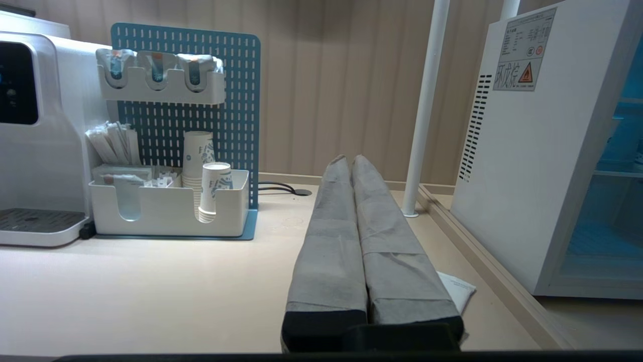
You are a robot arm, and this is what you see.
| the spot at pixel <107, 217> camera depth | 24.0 in |
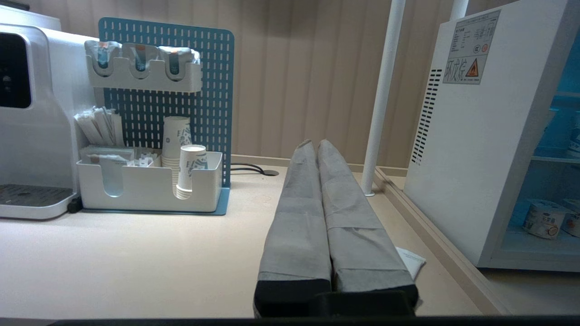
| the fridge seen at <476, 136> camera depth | 21.6 in |
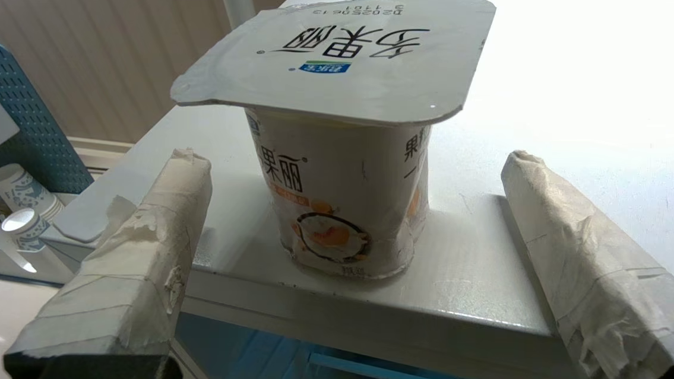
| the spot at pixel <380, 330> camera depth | 4.4 in |
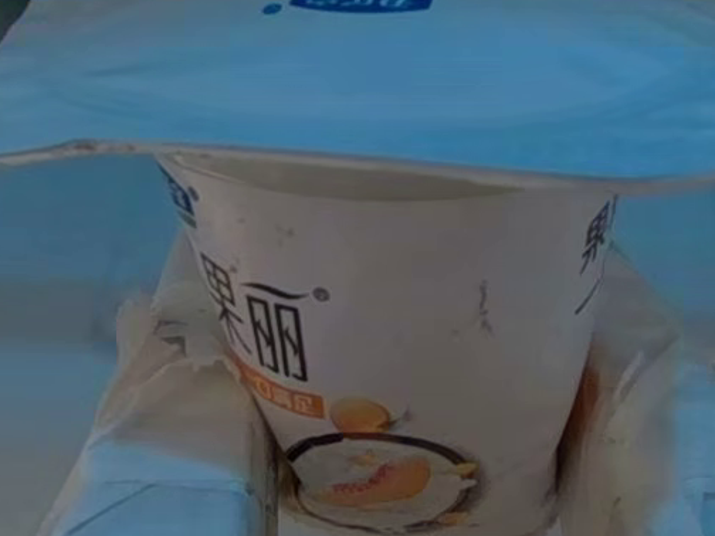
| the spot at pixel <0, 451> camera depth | 6.8 in |
